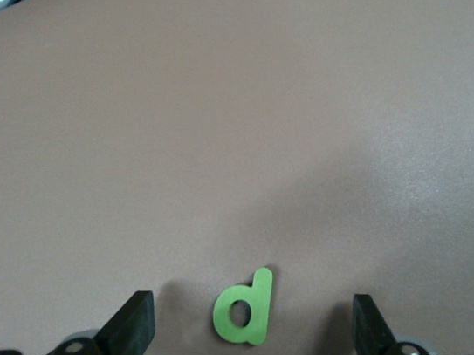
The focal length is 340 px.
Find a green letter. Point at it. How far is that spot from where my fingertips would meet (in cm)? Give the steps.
Where the fingertips would meet: at (253, 310), depth ~ 16.4 cm
Green letter: at (256, 296), depth ~ 15.3 cm
Ahead = object depth - fingertip depth = 15.3 - 16.4 = -1.1 cm
Right of the fingertips ~ 0.2 cm
Down from the fingertips ~ -1.1 cm
Straight-line distance = sqrt(ahead**2 + right**2 + down**2) = sqrt((-1.1)**2 + 0.2**2 + (-1.1)**2) = 1.6 cm
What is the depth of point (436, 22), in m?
0.195
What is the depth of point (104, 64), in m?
0.196
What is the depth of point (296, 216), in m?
0.167
